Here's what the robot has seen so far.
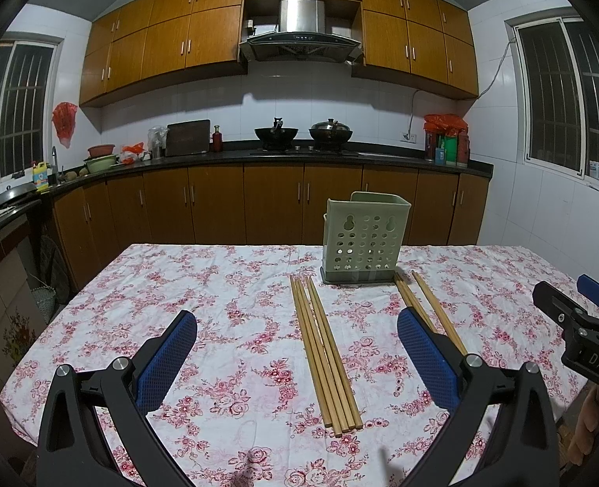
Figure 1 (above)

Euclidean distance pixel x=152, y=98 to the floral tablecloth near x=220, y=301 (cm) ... 233.3
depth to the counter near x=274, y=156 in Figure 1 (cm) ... 143.0
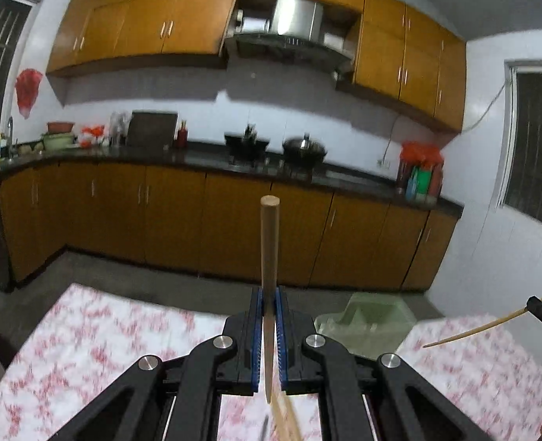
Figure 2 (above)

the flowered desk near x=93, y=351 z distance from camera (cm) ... 25.9
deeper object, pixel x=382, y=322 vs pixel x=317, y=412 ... pixel x=382, y=322
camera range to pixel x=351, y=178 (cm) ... 188.8
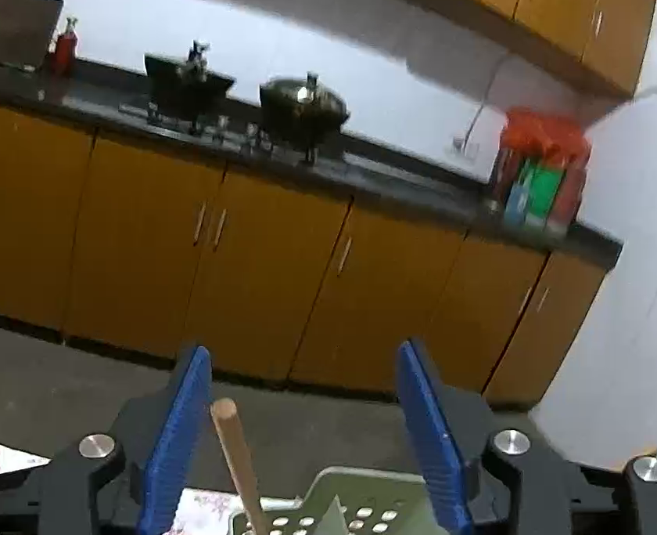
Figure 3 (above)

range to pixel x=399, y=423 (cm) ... 170.7
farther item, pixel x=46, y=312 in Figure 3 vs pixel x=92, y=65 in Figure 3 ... pixel x=92, y=65 in Figure 3
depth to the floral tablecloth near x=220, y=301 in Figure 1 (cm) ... 34.9
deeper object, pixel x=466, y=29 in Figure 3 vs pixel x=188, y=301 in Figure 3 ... pixel x=466, y=29 in Figure 3
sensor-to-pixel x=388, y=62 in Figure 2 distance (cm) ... 135.3
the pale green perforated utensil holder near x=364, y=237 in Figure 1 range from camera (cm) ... 37.3
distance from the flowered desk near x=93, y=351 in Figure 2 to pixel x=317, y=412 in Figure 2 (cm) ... 35.2
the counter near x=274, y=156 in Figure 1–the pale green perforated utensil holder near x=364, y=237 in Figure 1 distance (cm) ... 121.1
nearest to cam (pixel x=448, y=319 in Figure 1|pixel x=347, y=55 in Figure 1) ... pixel x=448, y=319 in Figure 1
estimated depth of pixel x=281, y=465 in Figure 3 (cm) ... 132.2
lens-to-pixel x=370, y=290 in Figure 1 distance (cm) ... 39.1
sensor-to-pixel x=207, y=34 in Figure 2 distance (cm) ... 121.5
